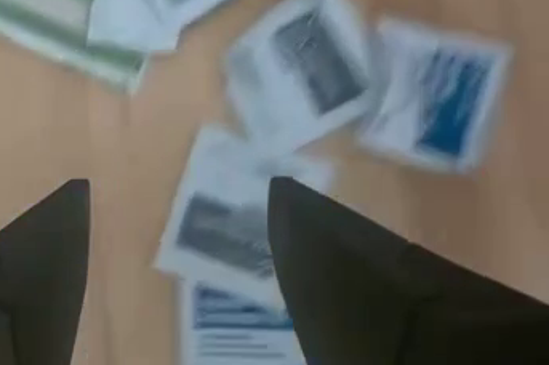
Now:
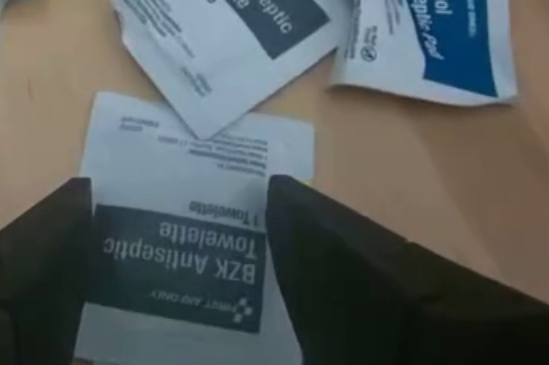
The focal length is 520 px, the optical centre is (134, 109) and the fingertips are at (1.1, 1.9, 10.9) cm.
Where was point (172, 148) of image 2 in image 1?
[243, 167]
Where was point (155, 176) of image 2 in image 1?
[230, 181]
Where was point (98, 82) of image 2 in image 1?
[206, 113]
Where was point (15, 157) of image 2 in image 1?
[149, 154]
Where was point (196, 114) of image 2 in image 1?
[263, 146]
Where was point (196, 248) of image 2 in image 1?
[247, 228]
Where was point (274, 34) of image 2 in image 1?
[323, 101]
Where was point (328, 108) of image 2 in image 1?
[346, 155]
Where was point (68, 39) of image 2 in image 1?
[191, 81]
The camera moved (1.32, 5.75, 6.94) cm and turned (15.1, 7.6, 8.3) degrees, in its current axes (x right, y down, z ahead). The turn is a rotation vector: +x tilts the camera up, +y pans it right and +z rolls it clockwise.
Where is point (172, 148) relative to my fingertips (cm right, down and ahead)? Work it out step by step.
Same point in image 1: (243, 167)
Lens distortion: small
Without the rotation = (243, 167) rotated by (-15.1, -7.6, -8.3) degrees = (195, 298)
Shift in y = 298 - 148 = 150 px
Pixels from centre = 298 - 109 = 189 px
Depth = (focal length · move down - pixels from centre · move ahead) / shift = (520 · 5.75 - 189 · 6.94) / 150 = (2990 - 1311.66) / 150 = 1678.34 / 150 = 11.2 cm
Right of the camera = (x - centre x) · depth / focal length = (172 - 134) · 11.2 / 520 = 0.8 cm
Down from the camera = (y - centre y) · depth / focal length = (148 - 109) · 11.2 / 520 = 0.8 cm
From the fingertips = (right, down, depth) - fingertips = (0.8, 0.8, 11.2) - (1.1, 1.9, 10.9) = (-0.3, -1.1, 0.3) cm
Is that point where the fingertips would close? maybe
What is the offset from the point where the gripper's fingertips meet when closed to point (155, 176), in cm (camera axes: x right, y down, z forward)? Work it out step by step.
Same point in image 1: (230, 181)
Lens distortion: small
Without the rotation = (230, 181) rotated by (-15.1, -7.6, -8.3) degrees = (184, 316)
Shift in y = 316 - 176 = 140 px
Pixels from centre = 316 - 109 = 207 px
Depth = (focal length · move down - pixels from centre · move ahead) / shift = (520 · 5.75 - 207 · 6.94) / 140 = (2990 - 1436.58) / 140 = 1553.42 / 140 = 11.1 cm
Right of the camera = (x - centre x) · depth / focal length = (155 - 134) · 11.1 / 520 = 0.4 cm
Down from the camera = (y - centre y) · depth / focal length = (176 - 109) · 11.1 / 520 = 1.4 cm
From the fingertips = (right, down, depth) - fingertips = (0.4, 1.4, 11.1) - (1.1, 1.9, 10.9) = (-0.7, -0.5, 0.2) cm
Is that point where the fingertips would close? yes
